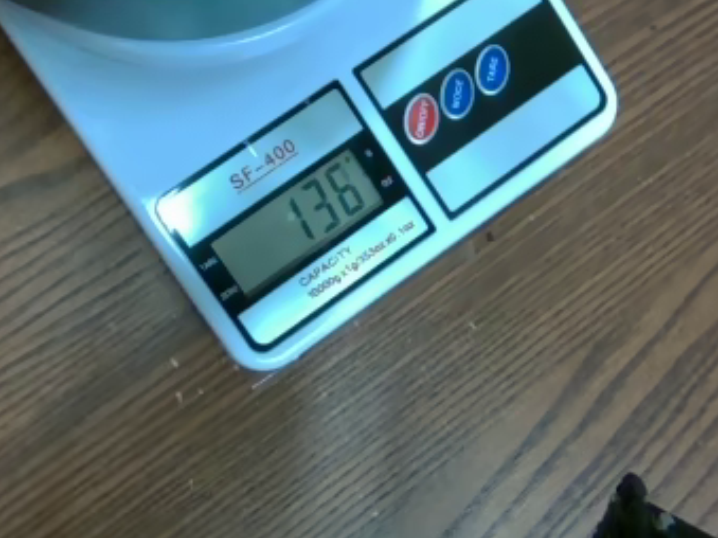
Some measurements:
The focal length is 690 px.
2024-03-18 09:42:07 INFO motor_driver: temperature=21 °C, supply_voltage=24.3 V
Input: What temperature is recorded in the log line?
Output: 21 °C
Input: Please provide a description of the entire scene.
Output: A white digital scale rests on a brown wood-grain surface, positioned at an angle in the upper part of the picture. Its display reads 136, and a red button and two blue buttons are set into a panel beside it. A small part of a dark object is visible in the lower right corner.
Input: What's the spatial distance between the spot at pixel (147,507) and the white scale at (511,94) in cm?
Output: 17.4
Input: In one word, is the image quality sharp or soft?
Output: Soft
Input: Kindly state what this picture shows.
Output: The picture shows a white digital scale with a lit panel area and coloured buttons, placed on a brown wood-grain surface.
